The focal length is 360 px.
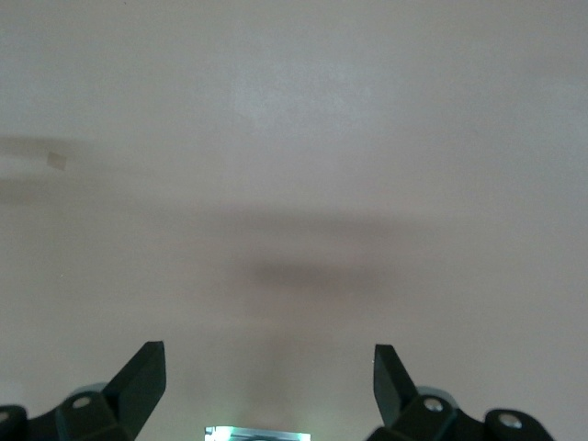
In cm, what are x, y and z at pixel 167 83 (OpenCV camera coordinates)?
(-19.4, -21.0, 53.4)

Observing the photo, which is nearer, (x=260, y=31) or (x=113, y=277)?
(x=260, y=31)

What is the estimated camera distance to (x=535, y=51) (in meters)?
0.512

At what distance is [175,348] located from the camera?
63.0 cm

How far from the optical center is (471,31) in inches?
20.00

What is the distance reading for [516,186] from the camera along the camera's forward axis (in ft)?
1.818

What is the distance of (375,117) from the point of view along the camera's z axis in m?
0.537

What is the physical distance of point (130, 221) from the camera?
0.582 metres

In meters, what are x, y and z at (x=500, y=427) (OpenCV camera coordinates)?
(0.055, 0.055, 0.095)

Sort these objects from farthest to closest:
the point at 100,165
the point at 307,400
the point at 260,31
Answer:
1. the point at 307,400
2. the point at 100,165
3. the point at 260,31

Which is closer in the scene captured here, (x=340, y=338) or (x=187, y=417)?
(x=340, y=338)

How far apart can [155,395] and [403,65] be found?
1.729 feet

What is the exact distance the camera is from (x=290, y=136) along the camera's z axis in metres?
0.546

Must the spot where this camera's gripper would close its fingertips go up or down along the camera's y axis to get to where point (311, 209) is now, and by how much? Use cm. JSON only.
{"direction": "up", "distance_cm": 7.9}

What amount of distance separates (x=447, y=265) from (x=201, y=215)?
0.412 m

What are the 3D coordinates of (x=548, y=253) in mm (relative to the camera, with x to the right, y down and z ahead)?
(413, 51, 576)

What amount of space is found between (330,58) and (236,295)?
0.405 metres

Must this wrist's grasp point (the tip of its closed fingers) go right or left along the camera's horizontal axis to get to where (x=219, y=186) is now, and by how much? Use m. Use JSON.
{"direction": "left", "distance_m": 0.112}

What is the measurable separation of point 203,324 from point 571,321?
0.630 metres

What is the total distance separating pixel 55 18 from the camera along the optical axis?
1.701ft

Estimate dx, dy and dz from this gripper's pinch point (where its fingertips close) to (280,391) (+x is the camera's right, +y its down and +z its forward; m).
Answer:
(-0.018, 0.249, 0.480)

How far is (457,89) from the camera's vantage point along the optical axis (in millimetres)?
526

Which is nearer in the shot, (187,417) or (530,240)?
(530,240)

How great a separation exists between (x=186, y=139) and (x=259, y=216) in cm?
16.5

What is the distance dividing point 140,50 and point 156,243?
29.9 centimetres

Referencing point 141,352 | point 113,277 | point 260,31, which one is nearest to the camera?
point 141,352

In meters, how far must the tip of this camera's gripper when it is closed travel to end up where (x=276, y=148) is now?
0.425
